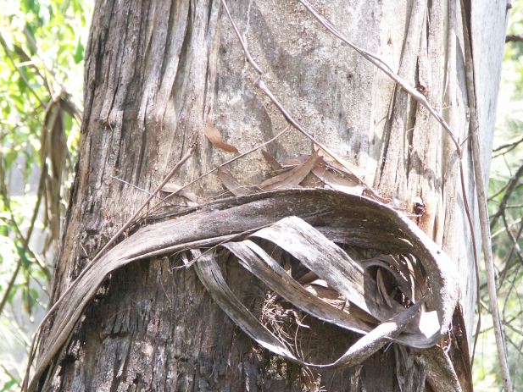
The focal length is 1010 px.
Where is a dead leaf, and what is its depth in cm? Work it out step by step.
Location: (292, 175)
Edge pixels: (265, 190), (320, 159)
Apparent size = √((320 - 265)² + (190 - 159)²) = 63 px
Physical size ≈ 10.5 cm
Distance = focal length · physical size / apparent size = 1010 · 10.5 / 63 = 168.3 cm
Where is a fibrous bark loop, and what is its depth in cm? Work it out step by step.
Location: (304, 243)
Edge pixels: (97, 260), (453, 270)
Apparent size = √((453 - 97)² + (270 - 260)²) = 356 px
Physical size ≈ 57.9 cm
Distance = focal length · physical size / apparent size = 1010 · 57.9 / 356 = 164.3 cm
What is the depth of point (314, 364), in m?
1.610
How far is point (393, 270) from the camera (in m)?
1.665
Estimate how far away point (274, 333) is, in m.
1.621
